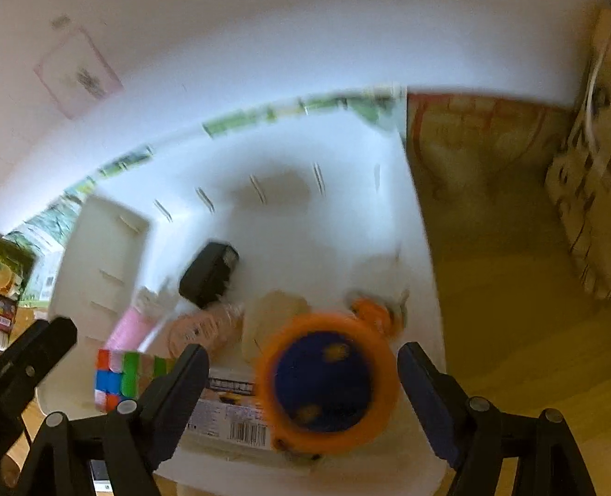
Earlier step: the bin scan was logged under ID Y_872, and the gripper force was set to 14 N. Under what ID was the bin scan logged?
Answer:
The bin scan was logged under ID Y_872.
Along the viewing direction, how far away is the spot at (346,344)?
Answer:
13.6 cm
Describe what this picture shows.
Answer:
Black gripper fingers reach over a white plastic bin holding a round orange object with a dark blue centre, a multicoloured cube, a small black block and other small items.
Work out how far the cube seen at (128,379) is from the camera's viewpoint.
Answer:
16.4 cm
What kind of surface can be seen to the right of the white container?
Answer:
A brown surface that looks like wood is visible there.
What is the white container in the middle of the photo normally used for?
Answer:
Holding and storing small items
